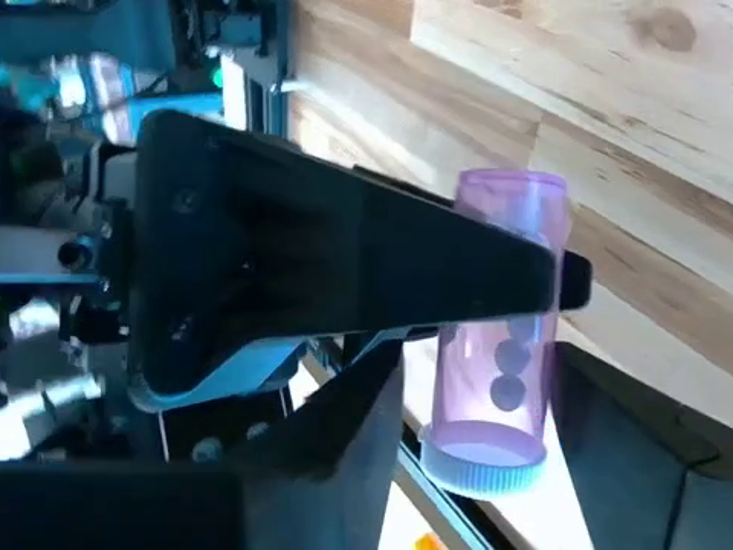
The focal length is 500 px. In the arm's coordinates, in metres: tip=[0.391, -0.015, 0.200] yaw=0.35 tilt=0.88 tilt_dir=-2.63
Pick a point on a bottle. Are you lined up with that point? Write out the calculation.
Bottle: at (501, 352)
Going straight down, the gripper lands at: (485, 365)
Offset right in the picture ≈ 0.004 m
Offset up in the picture ≈ 0.006 m
Picture right, in the arm's axes = (cos(yaw), sin(yaw)) = (cos(0.35), sin(0.35)) = (0.939, 0.343)
Picture up, in the arm's axes = (-sin(yaw), cos(yaw)) = (-0.343, 0.939)
Move = offset right × picture right + offset up × picture up = 0.004 × (0.939, 0.343) + 0.006 × (-0.343, 0.939) = (0.002, 0.007) m
New position = tip + move = (0.391, -0.015) + (0.002, 0.007) = (0.393, -0.008) m
Length of the move = √(0.002² + 0.007²) = 0.007 m
Lined up (within 0.02 m)? 0.007 < 0.02, so yes
